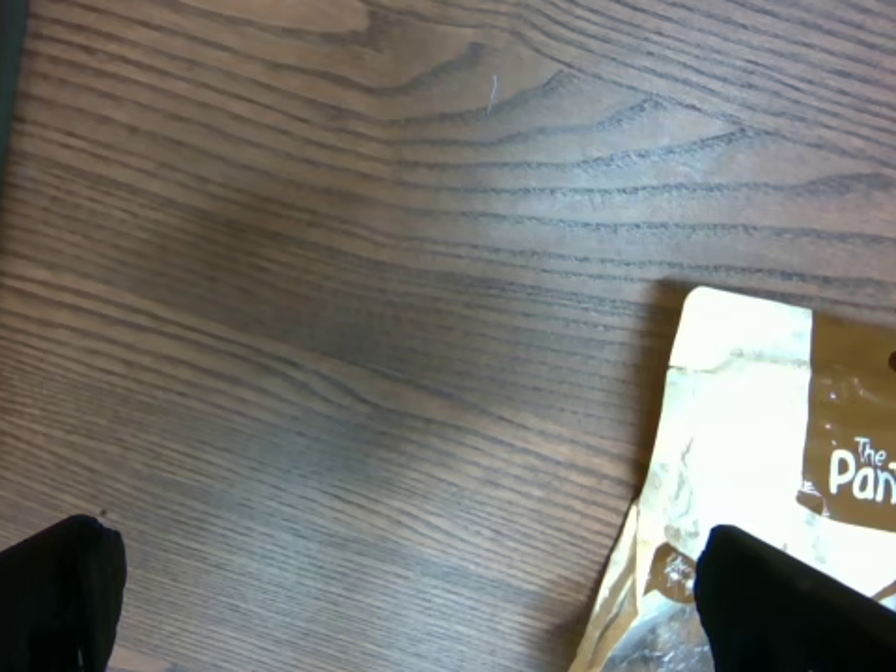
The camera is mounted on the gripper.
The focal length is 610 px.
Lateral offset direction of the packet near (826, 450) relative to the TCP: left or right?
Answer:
right
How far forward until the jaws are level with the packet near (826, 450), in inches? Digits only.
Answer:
3.4
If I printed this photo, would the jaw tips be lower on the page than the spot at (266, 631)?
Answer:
no
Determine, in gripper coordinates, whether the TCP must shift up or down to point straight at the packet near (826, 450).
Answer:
down
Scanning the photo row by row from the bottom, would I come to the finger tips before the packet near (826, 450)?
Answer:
yes
